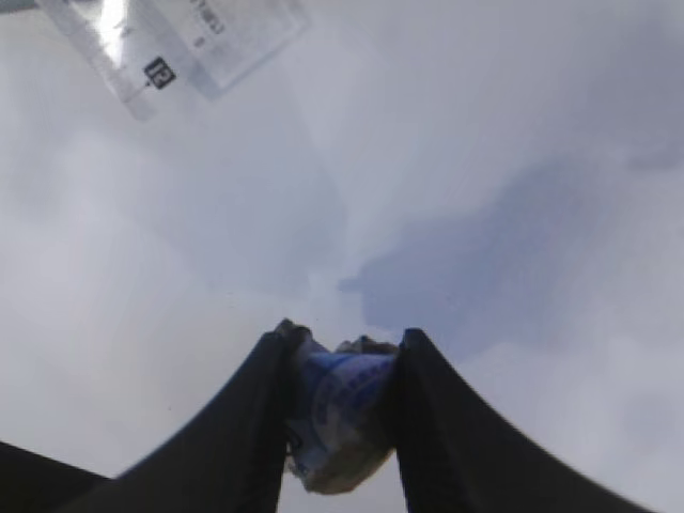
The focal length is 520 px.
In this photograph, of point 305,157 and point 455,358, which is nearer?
point 305,157

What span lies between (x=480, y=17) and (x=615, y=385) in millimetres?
110

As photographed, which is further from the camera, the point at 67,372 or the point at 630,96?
the point at 67,372

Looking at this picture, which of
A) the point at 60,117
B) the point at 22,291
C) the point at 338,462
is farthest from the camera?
the point at 22,291

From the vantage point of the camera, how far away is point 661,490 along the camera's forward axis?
0.565ft

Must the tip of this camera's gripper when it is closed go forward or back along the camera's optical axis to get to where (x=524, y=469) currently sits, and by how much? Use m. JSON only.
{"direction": "back", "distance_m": 0.053}

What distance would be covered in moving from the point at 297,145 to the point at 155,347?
0.078 m

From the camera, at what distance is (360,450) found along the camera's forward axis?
0.101m

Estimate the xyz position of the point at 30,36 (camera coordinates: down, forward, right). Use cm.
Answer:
(-4.3, 11.5, -6.8)

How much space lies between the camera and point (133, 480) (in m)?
0.066

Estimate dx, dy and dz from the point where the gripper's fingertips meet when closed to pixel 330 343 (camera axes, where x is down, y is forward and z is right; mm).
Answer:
(6, 31, -3)

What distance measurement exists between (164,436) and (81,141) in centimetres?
10.2

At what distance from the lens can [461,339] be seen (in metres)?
0.148

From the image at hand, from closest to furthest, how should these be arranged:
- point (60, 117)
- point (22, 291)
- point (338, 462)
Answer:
point (338, 462)
point (60, 117)
point (22, 291)

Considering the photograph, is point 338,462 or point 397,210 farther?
point 397,210

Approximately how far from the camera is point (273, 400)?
0.305 ft

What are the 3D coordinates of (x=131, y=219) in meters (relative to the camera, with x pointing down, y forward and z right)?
(-0.004, 0.136, -0.055)

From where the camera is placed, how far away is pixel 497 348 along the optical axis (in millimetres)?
149

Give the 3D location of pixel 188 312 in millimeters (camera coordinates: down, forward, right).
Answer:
(22, 149, -44)

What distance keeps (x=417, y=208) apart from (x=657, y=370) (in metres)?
0.085

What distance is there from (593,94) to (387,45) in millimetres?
46

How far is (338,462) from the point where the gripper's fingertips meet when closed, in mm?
27

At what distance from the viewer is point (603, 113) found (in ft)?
0.379

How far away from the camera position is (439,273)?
138 mm

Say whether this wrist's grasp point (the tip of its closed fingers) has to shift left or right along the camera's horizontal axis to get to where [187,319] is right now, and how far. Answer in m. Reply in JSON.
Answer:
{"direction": "left", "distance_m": 0.044}

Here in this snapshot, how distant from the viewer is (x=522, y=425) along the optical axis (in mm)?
162

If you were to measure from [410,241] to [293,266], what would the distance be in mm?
32
